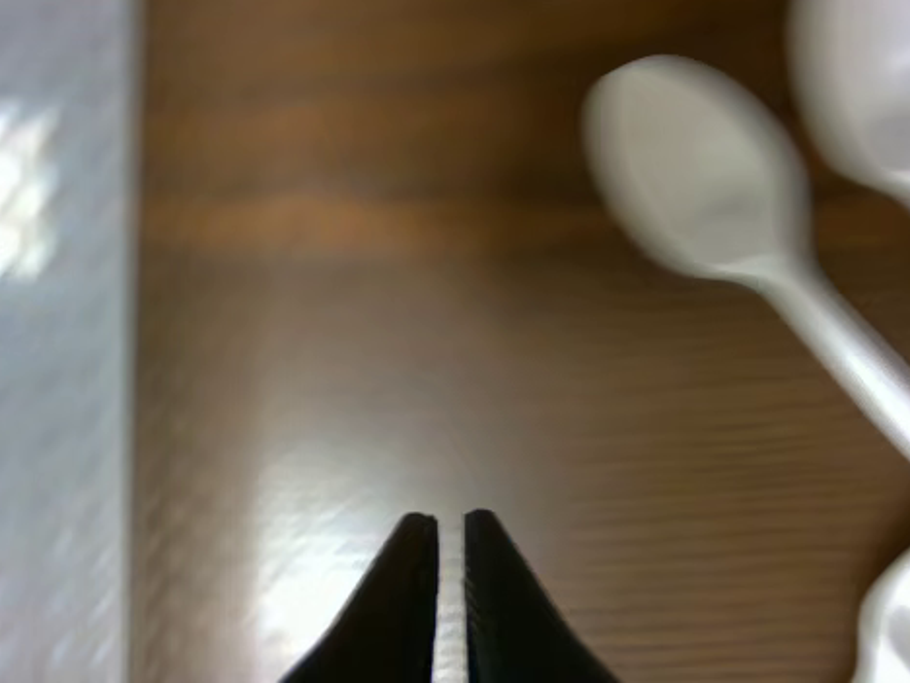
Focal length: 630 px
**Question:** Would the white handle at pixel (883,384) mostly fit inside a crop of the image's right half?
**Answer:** yes

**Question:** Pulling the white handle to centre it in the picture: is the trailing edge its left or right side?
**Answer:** right

